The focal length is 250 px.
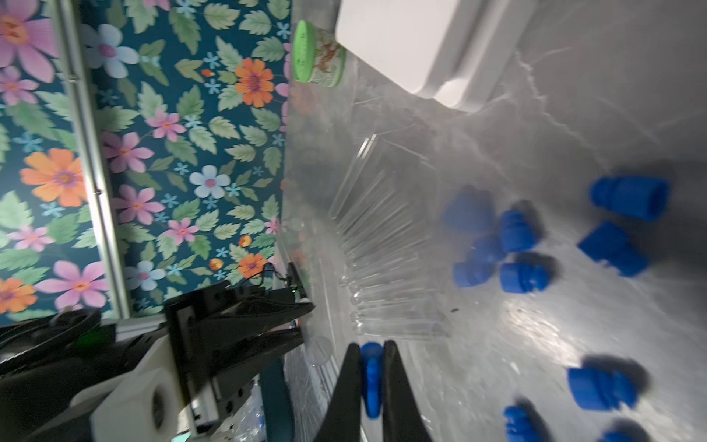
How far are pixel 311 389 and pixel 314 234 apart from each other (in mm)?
290

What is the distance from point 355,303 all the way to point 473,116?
0.794 ft

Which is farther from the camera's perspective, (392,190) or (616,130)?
(392,190)

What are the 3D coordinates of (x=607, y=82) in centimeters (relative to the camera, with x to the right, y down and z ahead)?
(10.5, -5.4, 10.8)

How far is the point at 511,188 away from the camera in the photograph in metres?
0.14

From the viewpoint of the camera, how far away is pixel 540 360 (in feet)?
0.44

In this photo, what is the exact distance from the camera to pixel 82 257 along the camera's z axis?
1.998ft

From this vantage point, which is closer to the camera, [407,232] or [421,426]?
[421,426]

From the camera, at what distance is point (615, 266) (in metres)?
0.10

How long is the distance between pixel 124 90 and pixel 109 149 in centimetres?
13.0

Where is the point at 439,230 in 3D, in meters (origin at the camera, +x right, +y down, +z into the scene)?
(0.058, 0.010, 0.194)

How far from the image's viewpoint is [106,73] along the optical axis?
0.52m

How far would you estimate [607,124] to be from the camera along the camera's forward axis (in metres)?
0.11

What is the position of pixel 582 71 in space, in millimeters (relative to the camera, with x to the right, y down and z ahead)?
(101, -62, 115)

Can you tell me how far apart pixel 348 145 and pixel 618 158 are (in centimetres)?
26.6

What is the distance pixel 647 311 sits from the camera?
0.10 meters

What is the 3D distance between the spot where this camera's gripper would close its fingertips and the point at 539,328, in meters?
0.10

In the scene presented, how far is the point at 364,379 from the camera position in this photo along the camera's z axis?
0.08 meters

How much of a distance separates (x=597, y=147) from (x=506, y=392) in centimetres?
13.5

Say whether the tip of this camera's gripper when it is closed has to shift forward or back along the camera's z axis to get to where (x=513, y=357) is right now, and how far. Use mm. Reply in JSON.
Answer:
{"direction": "forward", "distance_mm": 51}

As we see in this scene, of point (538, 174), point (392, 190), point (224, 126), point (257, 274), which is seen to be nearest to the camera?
point (538, 174)

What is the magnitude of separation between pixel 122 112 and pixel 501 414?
2.646 ft

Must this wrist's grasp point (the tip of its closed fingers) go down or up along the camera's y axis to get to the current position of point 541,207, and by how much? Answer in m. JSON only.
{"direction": "up", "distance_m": 0.054}

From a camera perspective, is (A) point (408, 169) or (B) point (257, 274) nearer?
(A) point (408, 169)

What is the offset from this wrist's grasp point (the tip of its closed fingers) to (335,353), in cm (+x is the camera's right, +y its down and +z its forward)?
(-4.6, 14.7, 28.8)

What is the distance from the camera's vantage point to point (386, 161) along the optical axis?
254mm

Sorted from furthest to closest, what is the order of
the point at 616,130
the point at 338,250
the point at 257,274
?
the point at 257,274
the point at 338,250
the point at 616,130
